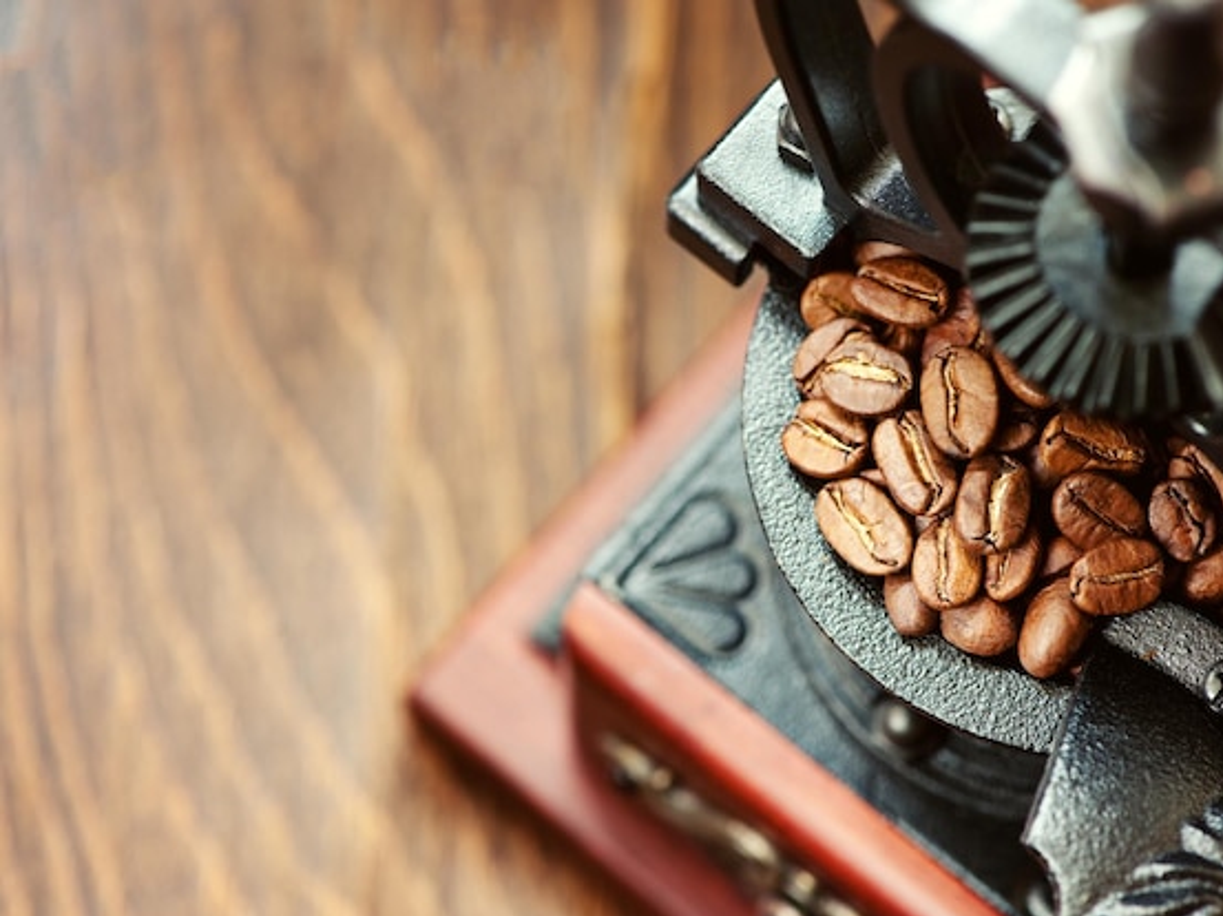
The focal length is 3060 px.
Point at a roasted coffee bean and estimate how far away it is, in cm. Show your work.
Pixel: (960, 401)
Edge pixels: (954, 346), (967, 456)
Span in pixels = sqrt((967 - 954)**2 + (456 - 346)**2) = 111 px
Physical span ~ 1.2 cm
Depth = focal length * physical span / span in pixels = 3060 * 1.2 / 111 = 33.1 cm
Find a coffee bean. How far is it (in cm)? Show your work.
Pixel: (1086, 448)
Edge pixels: (1036, 450), (1144, 445)
Span in pixels = sqrt((1144 - 1036)**2 + (450 - 445)**2) = 108 px
Physical span ~ 1.1 cm
Depth = focal length * physical span / span in pixels = 3060 * 1.1 / 108 = 31.2 cm
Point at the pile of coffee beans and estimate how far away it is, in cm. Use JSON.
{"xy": [1000, 483], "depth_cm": 31.6}
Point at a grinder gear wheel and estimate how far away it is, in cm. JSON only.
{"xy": [1098, 299], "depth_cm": 28.4}
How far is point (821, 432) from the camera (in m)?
0.325
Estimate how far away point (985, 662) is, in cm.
32.2
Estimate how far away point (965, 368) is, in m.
0.318
